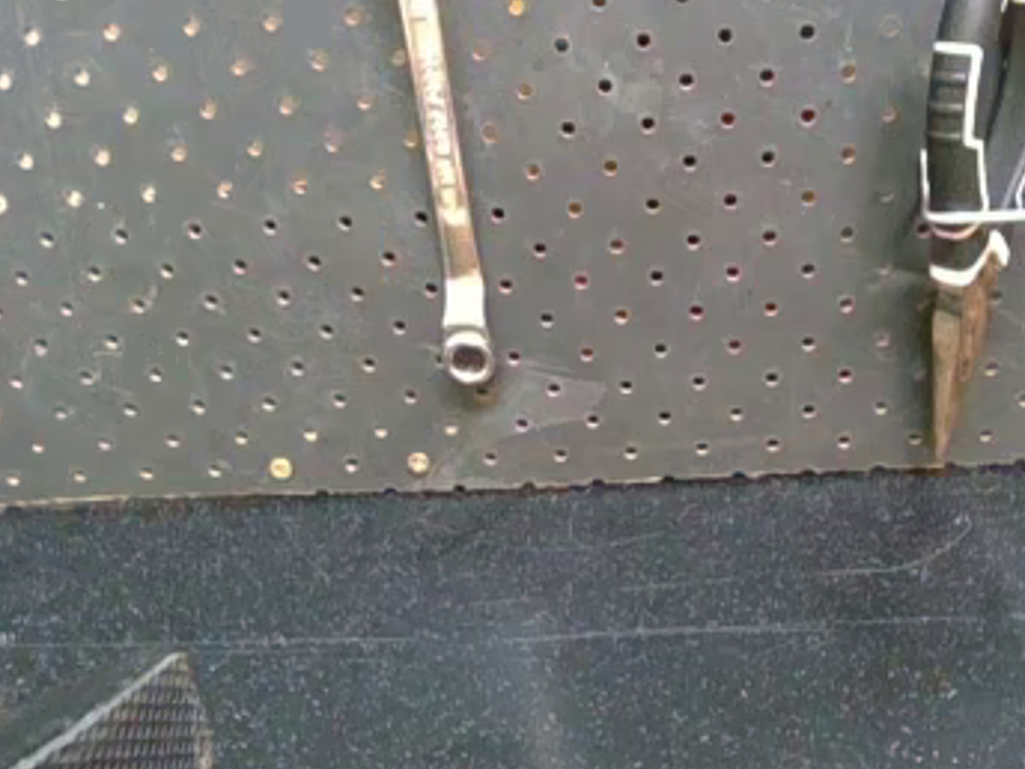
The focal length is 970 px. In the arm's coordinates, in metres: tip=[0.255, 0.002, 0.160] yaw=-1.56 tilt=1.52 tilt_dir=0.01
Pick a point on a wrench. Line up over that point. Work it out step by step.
Wrench: at (430, 108)
Where the gripper would land: below the image
Offset right in the image ≈ -0.083 m
Offset up in the image ≈ 0.233 m
Image right, in the arm's axes = (cos(yaw), sin(yaw)) = (cos(-1.56), sin(-1.56)) = (0.011, -1.000)
Image up, in the arm's axes = (-sin(yaw), cos(yaw)) = (1.000, 0.011)
Move = offset right × image right + offset up × image up = -0.083 × (0.011, -1.000) + 0.233 × (1.000, 0.011) = (0.232, 0.086) m
Goal = tip + move = (0.255, 0.002) + (0.232, 0.086) = (0.487, 0.088) m
Length of the move = √(0.232² + 0.086²) = 0.247 m
Lined up before moving (within 0.02 m)? 0.247 ≥ 0.02, so no
